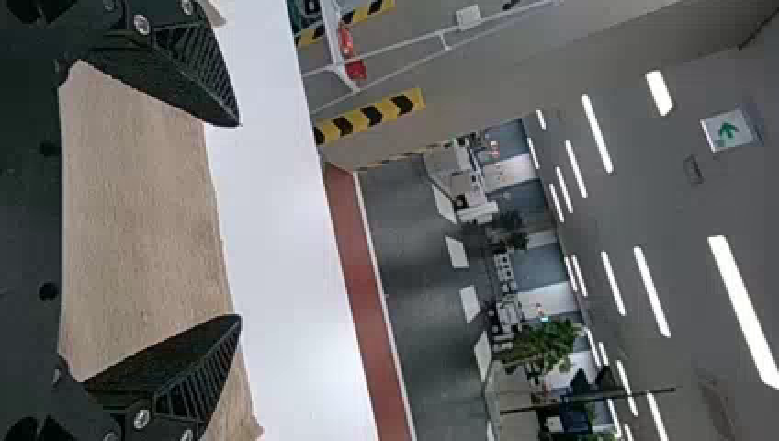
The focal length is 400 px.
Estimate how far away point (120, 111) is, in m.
0.303
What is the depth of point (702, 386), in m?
4.625
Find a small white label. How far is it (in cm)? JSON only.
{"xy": [728, 131], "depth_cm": 254.0}
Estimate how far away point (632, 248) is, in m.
5.985
